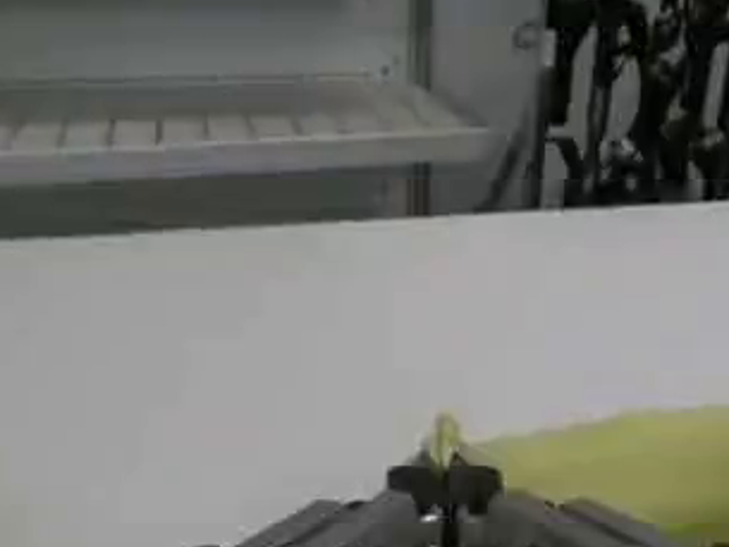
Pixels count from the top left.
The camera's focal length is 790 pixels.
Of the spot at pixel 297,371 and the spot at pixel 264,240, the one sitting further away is the spot at pixel 264,240.
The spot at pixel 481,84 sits 1.477 m from the camera.
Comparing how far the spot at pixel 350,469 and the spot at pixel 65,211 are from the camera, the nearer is the spot at pixel 350,469.
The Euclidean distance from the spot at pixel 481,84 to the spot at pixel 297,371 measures 1.200 m.
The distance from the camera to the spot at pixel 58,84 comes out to 1.231 m.
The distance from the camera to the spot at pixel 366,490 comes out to 0.299 m.
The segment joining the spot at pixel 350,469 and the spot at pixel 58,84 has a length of 1.095 m.
